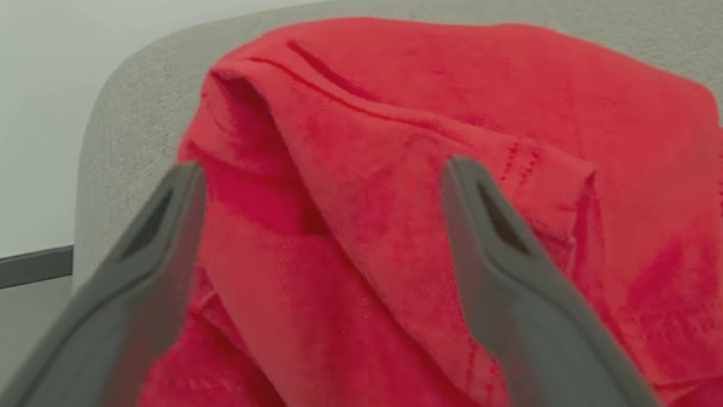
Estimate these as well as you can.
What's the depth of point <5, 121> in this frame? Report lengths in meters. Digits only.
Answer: 0.507
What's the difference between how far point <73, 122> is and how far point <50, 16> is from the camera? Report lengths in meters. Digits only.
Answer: 0.089
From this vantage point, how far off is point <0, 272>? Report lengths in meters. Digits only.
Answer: 0.615
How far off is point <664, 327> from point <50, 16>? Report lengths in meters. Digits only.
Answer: 0.454
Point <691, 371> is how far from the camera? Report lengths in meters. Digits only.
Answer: 0.179
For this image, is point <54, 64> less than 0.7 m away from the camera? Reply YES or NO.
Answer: YES.
